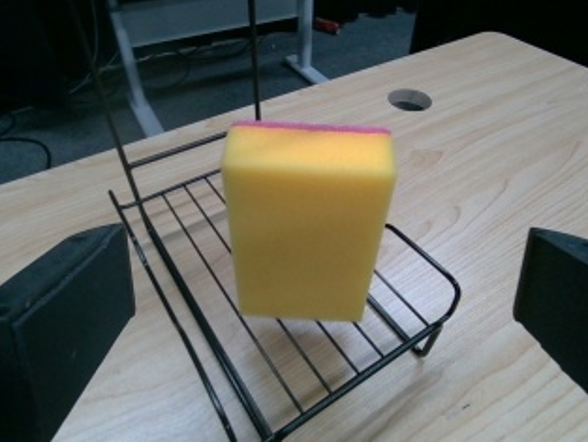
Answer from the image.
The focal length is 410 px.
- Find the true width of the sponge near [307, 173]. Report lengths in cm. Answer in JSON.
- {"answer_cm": 7}
